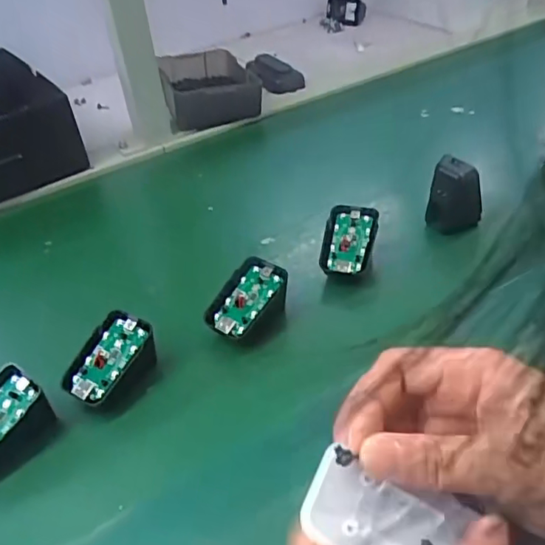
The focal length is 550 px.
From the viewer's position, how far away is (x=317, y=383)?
1.383 ft

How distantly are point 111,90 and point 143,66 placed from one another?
0.463 feet

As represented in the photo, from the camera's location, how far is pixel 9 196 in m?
0.614

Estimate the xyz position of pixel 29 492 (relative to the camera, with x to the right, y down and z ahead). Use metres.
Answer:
(-0.157, 0.142, 0.354)

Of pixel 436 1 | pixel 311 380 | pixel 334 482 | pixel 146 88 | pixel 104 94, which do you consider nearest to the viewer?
pixel 334 482

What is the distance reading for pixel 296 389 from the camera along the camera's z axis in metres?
0.413

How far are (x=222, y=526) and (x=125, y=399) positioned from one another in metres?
0.121

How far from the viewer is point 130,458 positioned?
363mm

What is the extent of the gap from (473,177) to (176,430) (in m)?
0.327

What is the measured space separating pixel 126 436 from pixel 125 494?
4.1 cm

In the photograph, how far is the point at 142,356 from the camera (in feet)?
1.334

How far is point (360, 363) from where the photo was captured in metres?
0.450

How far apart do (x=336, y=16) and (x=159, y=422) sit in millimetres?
786

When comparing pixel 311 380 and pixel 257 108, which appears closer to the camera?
pixel 311 380

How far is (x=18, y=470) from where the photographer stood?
363mm

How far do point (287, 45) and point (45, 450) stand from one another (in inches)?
28.11

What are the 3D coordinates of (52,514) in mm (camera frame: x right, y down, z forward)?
(-138, 152, 344)

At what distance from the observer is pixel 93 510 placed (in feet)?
1.122

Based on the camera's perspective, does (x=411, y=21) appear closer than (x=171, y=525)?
No

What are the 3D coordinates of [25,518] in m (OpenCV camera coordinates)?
(-0.155, 0.154, 0.343)

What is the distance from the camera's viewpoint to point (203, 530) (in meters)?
0.331

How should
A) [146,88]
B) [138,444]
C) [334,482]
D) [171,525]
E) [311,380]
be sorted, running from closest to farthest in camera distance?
[334,482]
[171,525]
[138,444]
[311,380]
[146,88]

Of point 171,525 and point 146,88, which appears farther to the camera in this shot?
point 146,88
